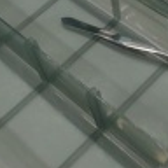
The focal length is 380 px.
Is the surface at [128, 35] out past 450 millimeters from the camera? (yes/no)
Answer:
no
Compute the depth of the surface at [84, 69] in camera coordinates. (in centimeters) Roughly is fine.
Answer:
24 centimeters
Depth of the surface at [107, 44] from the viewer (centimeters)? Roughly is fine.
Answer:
25 centimeters
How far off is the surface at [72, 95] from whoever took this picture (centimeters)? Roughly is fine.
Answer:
22 centimeters
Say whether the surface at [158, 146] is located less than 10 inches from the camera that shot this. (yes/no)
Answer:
yes
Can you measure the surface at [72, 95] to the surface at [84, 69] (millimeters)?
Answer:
26 millimeters
